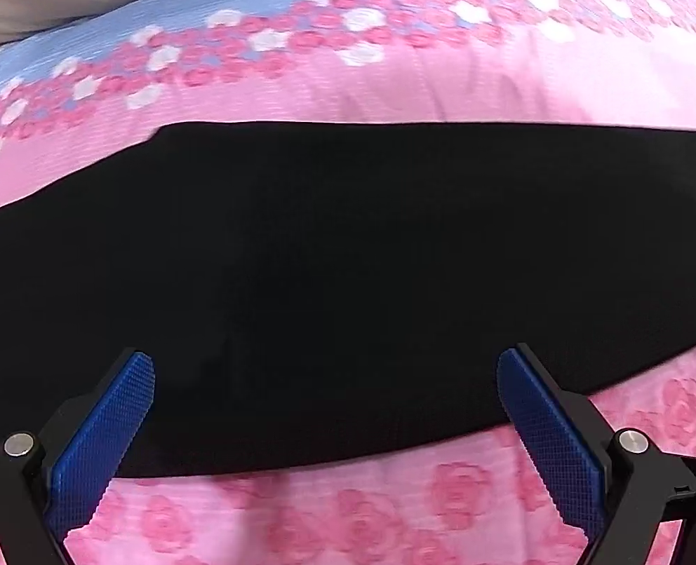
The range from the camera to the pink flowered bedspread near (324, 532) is 19.0 cm.
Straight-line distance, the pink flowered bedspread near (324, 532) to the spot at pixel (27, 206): 30.4 cm.
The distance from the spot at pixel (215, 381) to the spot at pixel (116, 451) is 13.0 cm.
